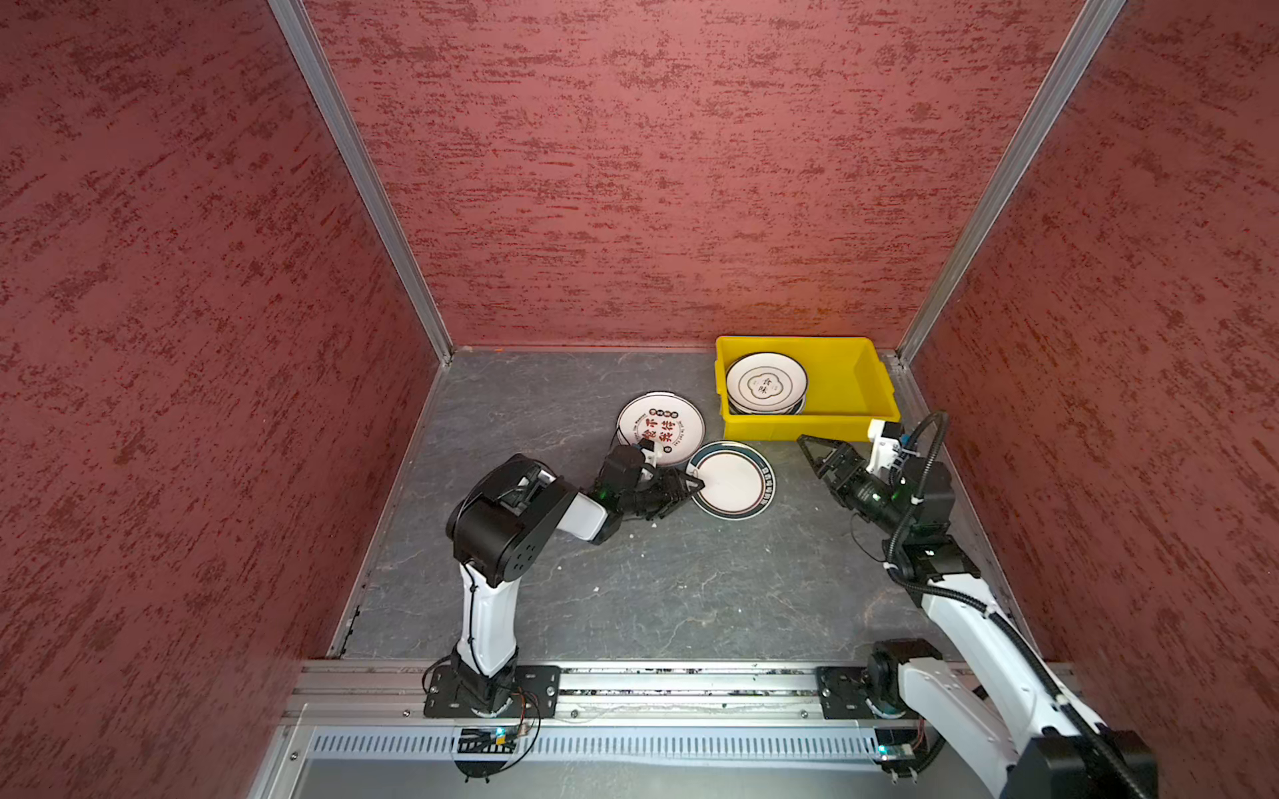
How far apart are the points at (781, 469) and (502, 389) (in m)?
0.67
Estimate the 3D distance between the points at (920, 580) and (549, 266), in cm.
91.1
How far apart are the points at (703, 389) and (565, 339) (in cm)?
38.9
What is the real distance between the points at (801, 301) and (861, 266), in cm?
14.9
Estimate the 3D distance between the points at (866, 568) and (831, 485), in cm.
30.0
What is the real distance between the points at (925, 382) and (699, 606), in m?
0.83
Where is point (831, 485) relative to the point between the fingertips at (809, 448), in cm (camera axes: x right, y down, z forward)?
0.1, 4.3, -9.9
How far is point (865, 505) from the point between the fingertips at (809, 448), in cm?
13.8
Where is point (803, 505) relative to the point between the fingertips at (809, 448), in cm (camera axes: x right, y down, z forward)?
4.2, 13.2, 16.6
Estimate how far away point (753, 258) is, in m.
1.07
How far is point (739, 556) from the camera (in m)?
0.90
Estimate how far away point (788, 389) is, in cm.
108.1
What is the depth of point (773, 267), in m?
1.09
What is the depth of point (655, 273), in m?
1.10
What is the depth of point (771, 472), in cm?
100.2
